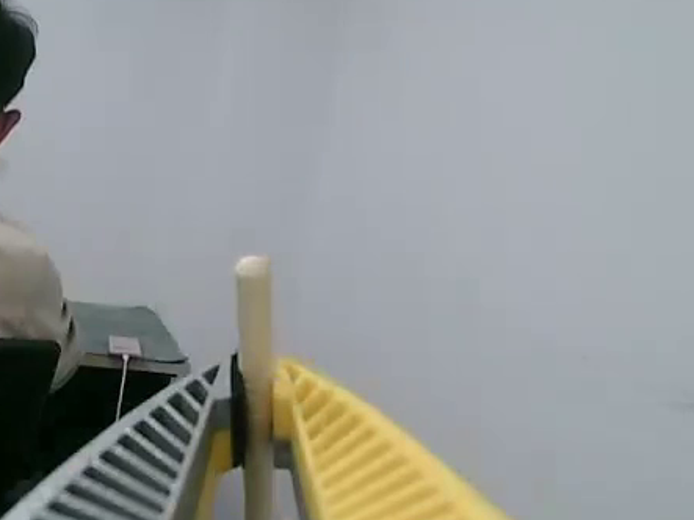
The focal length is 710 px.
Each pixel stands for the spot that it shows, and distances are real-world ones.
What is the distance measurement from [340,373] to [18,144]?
0.853m

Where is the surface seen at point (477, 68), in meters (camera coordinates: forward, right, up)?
(1.089, 0.195, 0.289)

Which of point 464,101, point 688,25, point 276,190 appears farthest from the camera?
point 276,190

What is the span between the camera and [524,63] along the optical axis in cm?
100.5

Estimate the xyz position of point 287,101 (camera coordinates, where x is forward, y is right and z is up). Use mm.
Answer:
(1527, -128, 344)

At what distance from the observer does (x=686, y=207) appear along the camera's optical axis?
786mm

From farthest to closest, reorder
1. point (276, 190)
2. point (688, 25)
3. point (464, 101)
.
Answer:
point (276, 190), point (464, 101), point (688, 25)

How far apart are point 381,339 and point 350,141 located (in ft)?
1.287

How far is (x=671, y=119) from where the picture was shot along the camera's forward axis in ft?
2.651

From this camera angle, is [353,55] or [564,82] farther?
[353,55]

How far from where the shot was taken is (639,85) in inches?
33.30

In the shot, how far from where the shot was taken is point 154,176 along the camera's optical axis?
1583 millimetres

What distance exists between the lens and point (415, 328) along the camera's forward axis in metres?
1.162

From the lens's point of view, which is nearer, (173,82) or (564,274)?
(564,274)

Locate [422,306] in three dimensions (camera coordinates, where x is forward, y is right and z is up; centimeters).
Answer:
(115.4, 11.9, -7.4)

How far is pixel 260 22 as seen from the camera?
1520 millimetres

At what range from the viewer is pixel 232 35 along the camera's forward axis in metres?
1.534

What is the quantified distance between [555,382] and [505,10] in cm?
52.9

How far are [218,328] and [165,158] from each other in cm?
40.3

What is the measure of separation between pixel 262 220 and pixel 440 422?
0.654 metres

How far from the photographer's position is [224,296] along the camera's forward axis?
5.217ft

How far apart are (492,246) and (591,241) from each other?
6.62 inches

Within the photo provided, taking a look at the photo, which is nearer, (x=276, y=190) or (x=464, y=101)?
(x=464, y=101)
